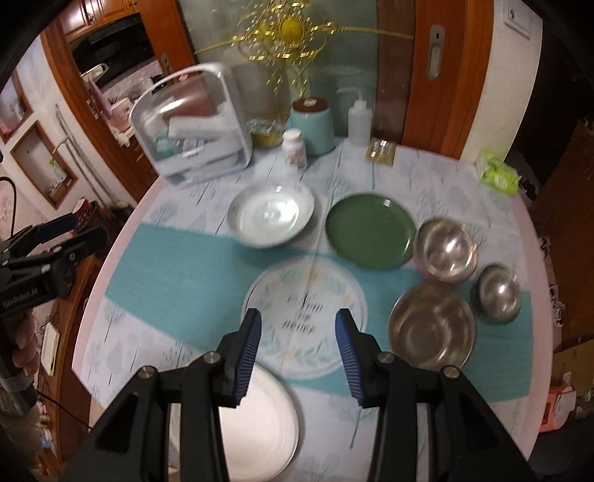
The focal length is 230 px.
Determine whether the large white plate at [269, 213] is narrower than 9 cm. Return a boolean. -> false
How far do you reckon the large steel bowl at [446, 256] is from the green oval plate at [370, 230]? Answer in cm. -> approx. 15.4 cm
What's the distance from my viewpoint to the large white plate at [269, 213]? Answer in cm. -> approx. 46.3 cm
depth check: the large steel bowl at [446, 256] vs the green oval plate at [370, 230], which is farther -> the green oval plate
